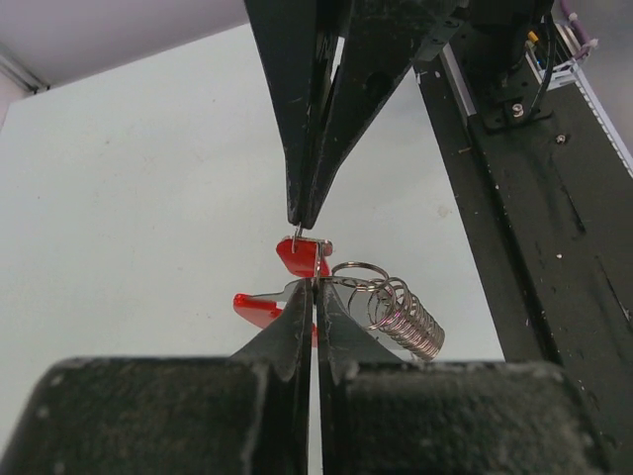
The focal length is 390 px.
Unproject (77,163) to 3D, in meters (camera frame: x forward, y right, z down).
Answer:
(0.586, -0.371, -0.117)

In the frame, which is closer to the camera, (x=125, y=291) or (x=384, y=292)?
(x=384, y=292)

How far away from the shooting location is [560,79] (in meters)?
0.431

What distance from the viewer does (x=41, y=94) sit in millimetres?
685

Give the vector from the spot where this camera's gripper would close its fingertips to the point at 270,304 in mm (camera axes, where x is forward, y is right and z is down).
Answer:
(37, -22, 13)

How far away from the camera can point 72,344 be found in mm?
456

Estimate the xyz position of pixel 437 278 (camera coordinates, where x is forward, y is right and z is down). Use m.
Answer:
(0.381, 0.116, 0.038)

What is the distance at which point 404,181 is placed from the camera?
43.5cm

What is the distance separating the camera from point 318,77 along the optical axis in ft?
0.379

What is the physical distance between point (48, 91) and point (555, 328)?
84.5cm

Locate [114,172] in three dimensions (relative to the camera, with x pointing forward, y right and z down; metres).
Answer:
(0.557, -0.299, -0.098)

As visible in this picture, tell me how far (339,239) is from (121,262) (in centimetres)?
28.3

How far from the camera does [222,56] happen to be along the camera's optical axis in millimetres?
603

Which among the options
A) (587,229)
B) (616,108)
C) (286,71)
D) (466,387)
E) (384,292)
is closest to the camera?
(466,387)

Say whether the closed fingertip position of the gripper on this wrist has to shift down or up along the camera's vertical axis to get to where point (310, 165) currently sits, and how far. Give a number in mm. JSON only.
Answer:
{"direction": "up", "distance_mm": 45}

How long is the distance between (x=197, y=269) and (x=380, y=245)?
215 mm

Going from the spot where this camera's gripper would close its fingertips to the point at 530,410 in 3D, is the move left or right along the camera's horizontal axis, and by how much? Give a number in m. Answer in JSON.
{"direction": "right", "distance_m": 0.019}

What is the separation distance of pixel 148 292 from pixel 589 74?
1.853 feet

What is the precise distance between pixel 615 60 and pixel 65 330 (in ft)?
2.337

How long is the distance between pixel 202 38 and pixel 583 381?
69.2 cm

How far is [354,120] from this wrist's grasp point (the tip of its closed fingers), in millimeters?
63

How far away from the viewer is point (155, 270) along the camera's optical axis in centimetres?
46.9

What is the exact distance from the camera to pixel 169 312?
1.447ft

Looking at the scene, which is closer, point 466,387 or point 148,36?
point 466,387

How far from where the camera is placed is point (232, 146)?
52.0cm

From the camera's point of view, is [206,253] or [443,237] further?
[206,253]

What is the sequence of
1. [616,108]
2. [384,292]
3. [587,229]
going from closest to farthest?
[384,292] < [587,229] < [616,108]
